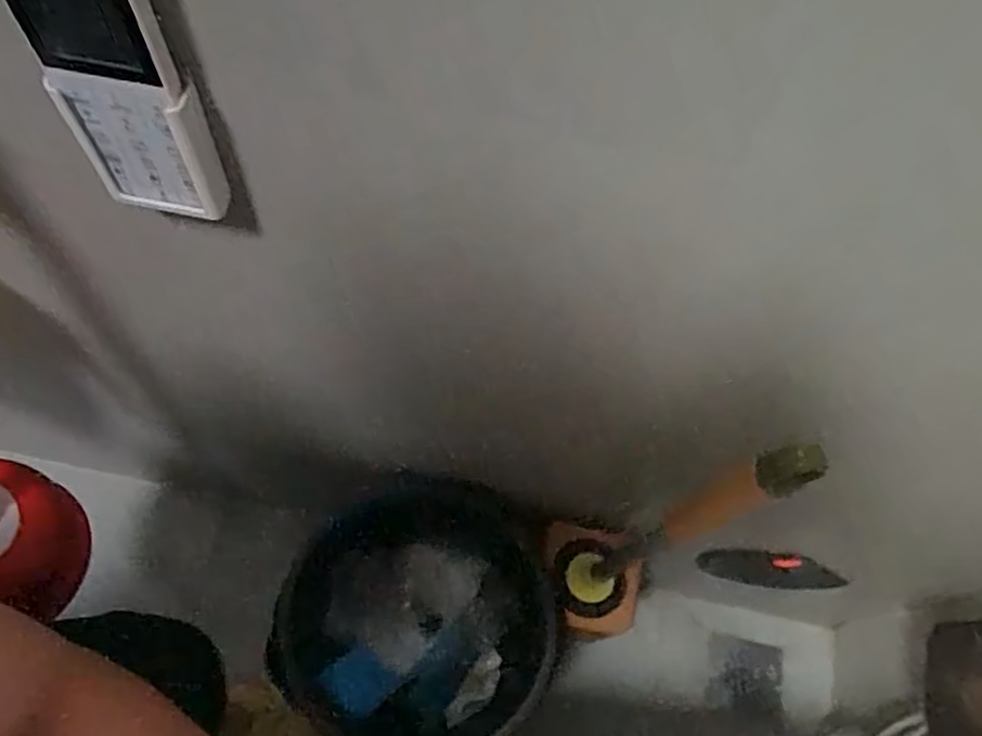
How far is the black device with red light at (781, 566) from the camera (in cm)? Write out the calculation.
Edges: (695, 563), (848, 580)
Real span ≈ 16.1 cm
Apparent span = √((848 - 695)² + (580 - 563)²) = 154 px
Focal length ≈ 760 px
Distance = focal length · real span / apparent span = 760 · 16.1 / 154 = 79.5 cm
